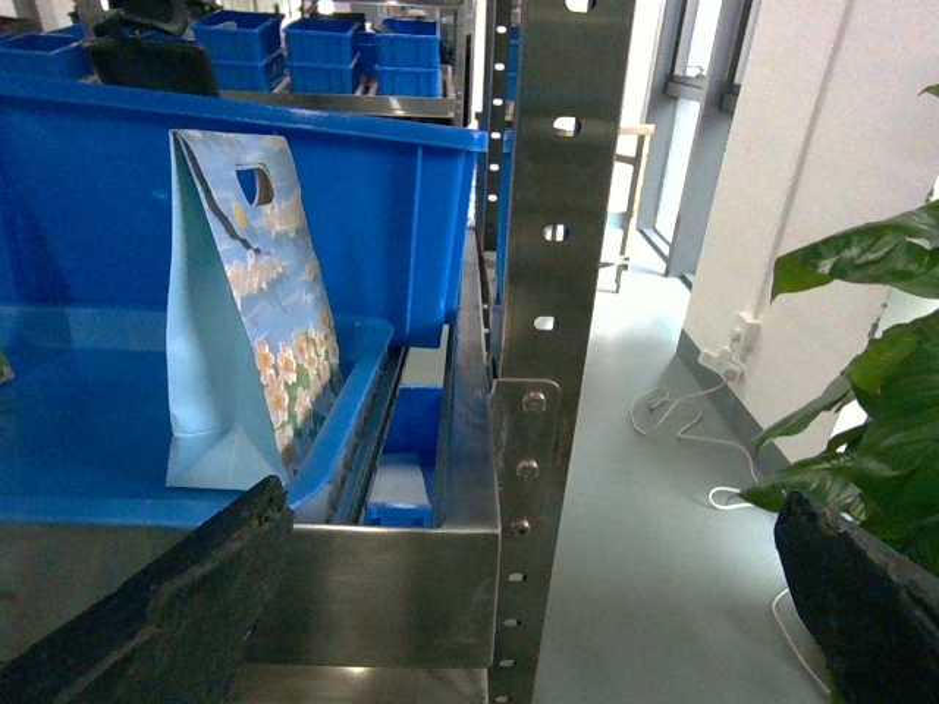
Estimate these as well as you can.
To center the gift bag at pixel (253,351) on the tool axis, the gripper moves 4.2 inches left and 1.9 inches down.
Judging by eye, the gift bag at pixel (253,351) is 9.7 inches from the camera.
